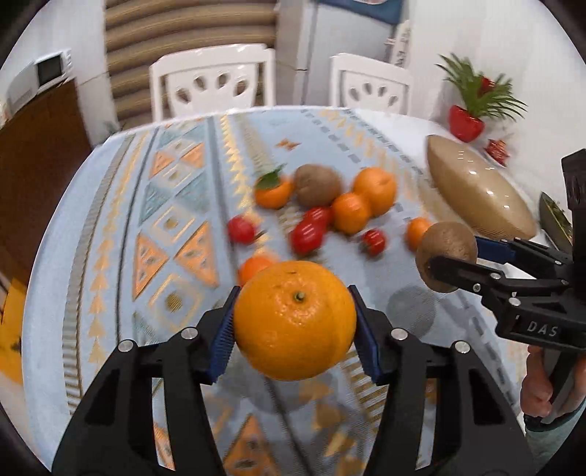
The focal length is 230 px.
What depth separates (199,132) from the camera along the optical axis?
1.299ft

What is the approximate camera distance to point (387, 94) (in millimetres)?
660

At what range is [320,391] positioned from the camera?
0.15m

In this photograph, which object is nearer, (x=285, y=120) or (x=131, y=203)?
(x=131, y=203)

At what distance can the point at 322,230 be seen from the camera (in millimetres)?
218

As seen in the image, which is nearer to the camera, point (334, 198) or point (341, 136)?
point (334, 198)

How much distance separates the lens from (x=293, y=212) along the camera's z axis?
0.27m

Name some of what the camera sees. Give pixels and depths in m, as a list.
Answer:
- desk (109,278): 0.183 m

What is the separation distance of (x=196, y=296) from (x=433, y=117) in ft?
3.24

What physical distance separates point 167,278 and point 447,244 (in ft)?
0.80

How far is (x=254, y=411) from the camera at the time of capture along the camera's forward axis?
0.13 meters

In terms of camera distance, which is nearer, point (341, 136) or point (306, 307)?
point (306, 307)

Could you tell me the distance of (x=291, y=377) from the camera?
0.259 ft

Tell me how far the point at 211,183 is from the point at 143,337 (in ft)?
0.70

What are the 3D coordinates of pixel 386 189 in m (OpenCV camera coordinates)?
(0.108, -0.053, 0.242)

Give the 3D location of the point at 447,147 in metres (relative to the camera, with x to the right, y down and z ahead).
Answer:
(0.317, -0.179, 0.361)

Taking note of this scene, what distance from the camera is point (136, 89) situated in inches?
44.08

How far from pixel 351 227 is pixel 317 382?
0.511ft
